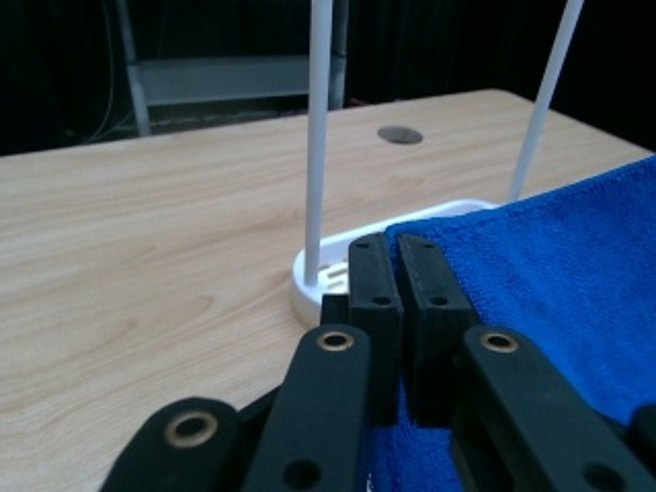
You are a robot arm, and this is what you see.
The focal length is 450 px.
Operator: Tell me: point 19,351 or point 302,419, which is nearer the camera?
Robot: point 302,419
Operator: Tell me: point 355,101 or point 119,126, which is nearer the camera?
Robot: point 119,126
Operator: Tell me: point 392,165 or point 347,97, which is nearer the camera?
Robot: point 392,165
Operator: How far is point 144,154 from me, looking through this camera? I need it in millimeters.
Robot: 401
